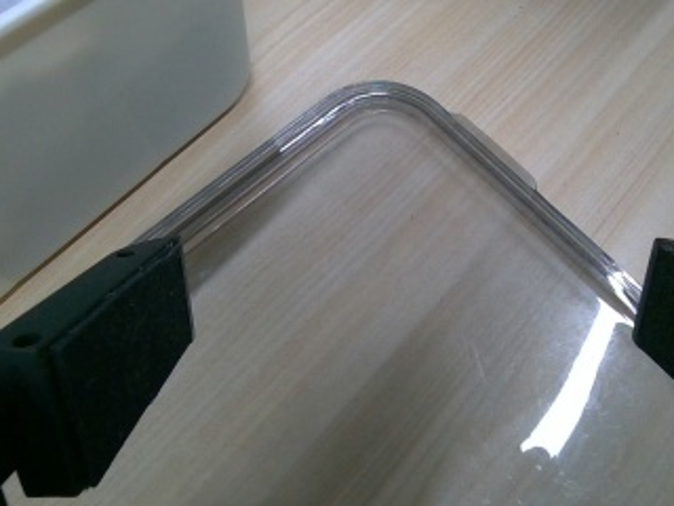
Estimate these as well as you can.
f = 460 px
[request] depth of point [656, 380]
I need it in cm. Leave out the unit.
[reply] 14.5
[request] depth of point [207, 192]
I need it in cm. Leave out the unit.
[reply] 16.5
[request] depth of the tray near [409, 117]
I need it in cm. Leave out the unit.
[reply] 17.6
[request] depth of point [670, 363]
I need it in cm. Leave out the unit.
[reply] 7.8
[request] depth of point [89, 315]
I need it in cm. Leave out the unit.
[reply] 6.6
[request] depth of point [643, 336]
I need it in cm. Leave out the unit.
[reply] 8.6
